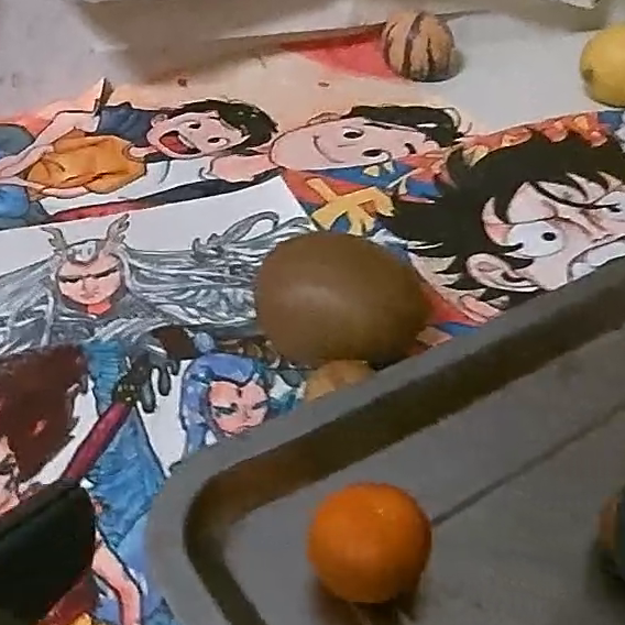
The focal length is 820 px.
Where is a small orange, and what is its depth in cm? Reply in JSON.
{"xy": [370, 541], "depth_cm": 20.6}
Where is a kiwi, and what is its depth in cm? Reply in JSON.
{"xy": [342, 299], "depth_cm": 29.1}
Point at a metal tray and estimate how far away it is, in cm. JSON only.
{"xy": [458, 365], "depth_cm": 28.4}
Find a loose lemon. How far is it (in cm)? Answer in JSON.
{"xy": [623, 63], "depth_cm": 49.6}
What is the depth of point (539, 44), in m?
0.619
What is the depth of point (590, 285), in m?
0.319
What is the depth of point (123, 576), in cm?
23.6
